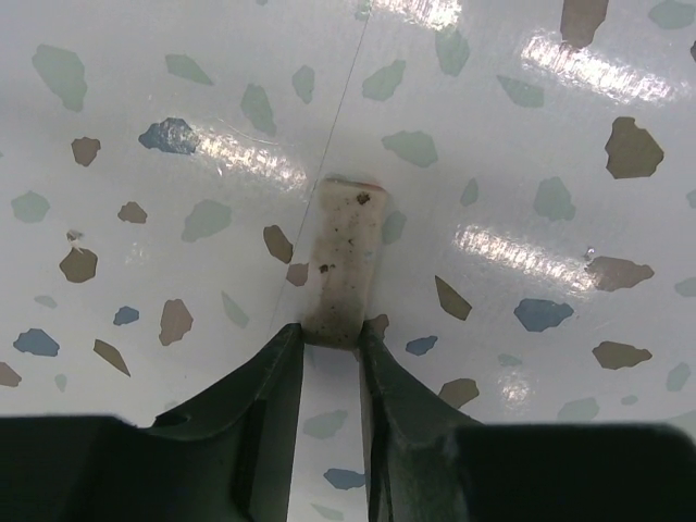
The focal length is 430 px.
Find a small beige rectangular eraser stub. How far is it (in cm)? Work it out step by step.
Location: (346, 252)
Endpoints: (331, 347), (354, 182)
Size in the image = sqrt((354 - 331)**2 + (347 - 182)**2) = 167 px
Real size ~ 5.5 cm
Distance = focal length * real size / size in the image = 430 * 5.5 / 167 = 14.2 cm
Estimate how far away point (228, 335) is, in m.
0.156
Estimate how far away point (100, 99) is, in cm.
13.2
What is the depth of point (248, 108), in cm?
13.0
